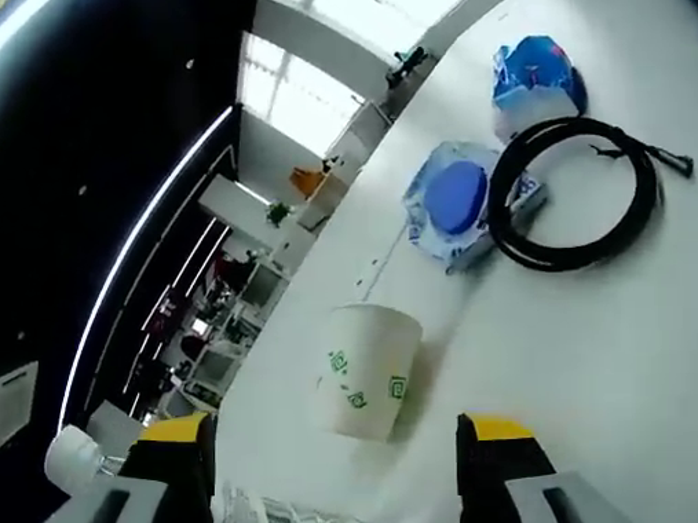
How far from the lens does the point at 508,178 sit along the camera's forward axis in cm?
19.8

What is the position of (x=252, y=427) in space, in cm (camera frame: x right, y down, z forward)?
(-18.1, 30.9, 46.4)

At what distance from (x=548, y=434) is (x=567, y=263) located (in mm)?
88

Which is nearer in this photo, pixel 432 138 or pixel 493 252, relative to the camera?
pixel 493 252

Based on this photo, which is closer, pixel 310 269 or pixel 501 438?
pixel 501 438

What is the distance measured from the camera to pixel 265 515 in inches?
2.93

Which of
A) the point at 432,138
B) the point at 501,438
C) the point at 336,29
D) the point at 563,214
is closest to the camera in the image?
the point at 501,438

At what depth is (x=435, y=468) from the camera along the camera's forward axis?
0.133 m

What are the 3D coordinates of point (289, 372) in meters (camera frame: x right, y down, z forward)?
(-0.101, 0.187, 0.464)

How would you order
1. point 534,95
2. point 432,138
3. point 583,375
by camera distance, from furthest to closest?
point 432,138 → point 534,95 → point 583,375

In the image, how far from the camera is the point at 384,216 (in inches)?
19.84

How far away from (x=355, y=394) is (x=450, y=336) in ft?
0.270

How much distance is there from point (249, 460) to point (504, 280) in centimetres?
45.4

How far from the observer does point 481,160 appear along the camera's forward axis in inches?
10.20

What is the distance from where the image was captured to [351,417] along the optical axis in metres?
0.157

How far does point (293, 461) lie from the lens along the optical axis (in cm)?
26.8

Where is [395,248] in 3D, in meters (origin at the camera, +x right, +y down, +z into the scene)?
(0.061, -0.017, 0.381)

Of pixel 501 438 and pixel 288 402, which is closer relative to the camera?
pixel 501 438

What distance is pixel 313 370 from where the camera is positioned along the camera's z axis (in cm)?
38.0

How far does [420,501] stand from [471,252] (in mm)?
172

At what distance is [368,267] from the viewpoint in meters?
0.432

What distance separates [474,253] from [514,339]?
75 millimetres

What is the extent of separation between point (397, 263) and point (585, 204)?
234 mm
